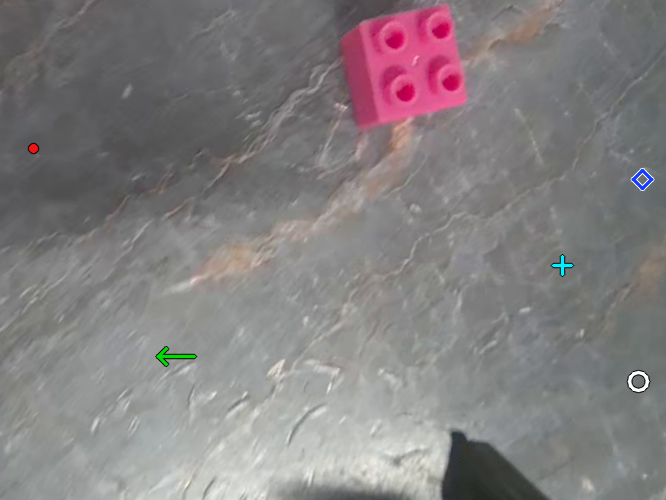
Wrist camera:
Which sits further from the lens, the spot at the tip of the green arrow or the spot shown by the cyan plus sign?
the spot shown by the cyan plus sign

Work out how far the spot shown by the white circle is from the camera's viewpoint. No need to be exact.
around 21 cm

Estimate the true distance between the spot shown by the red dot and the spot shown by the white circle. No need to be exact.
around 20 cm

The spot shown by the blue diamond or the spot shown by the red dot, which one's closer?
the spot shown by the red dot

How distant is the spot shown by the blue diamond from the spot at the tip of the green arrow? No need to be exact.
around 18 cm

